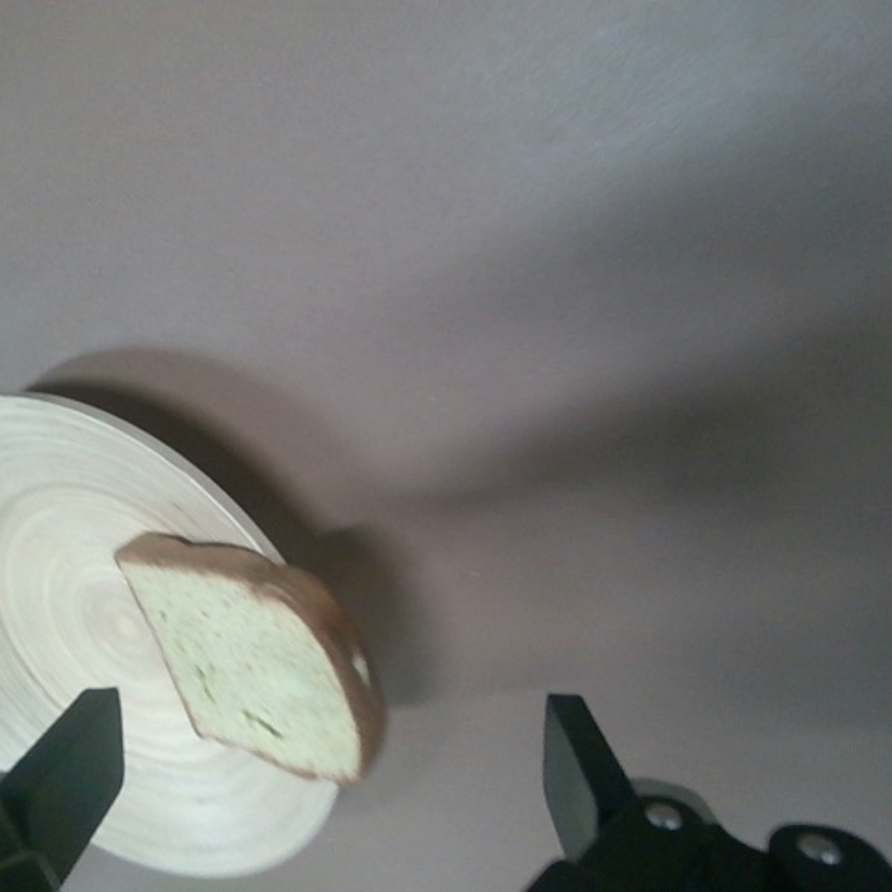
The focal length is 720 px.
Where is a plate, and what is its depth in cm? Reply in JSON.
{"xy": [8, 497], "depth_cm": 38.4}
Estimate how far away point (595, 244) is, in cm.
25.3
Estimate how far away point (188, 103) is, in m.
0.290
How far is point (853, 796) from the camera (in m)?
0.292
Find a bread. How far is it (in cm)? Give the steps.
Position in the image: (264, 655)
Edge pixels: (213, 545), (321, 777)
Size in the image = sqrt((321 - 213)^2 + (777 - 545)^2) = 256 px
Real size: about 11.4 cm
Distance from the camera = focal length * real size / size in the image = 720 * 11.4 / 256 = 32.1 cm
